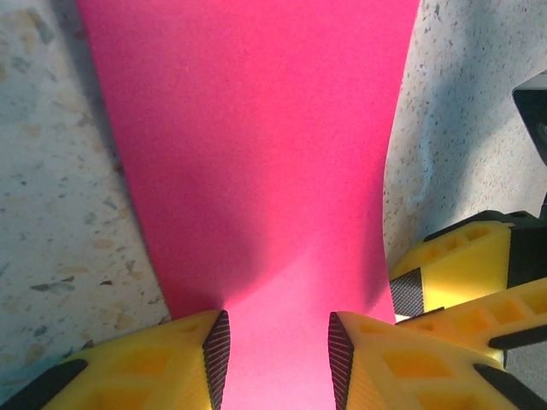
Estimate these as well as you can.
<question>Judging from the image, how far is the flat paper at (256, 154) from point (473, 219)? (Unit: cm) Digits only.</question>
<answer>13.6</answer>
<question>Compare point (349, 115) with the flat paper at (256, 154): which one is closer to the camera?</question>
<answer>flat paper at (256, 154)</answer>
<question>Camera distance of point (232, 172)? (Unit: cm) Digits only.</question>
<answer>8.1</answer>
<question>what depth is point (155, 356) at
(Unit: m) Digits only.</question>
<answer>0.068</answer>
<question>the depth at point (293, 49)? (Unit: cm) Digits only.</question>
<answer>8.3</answer>
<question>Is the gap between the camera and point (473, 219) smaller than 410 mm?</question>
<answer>Yes</answer>
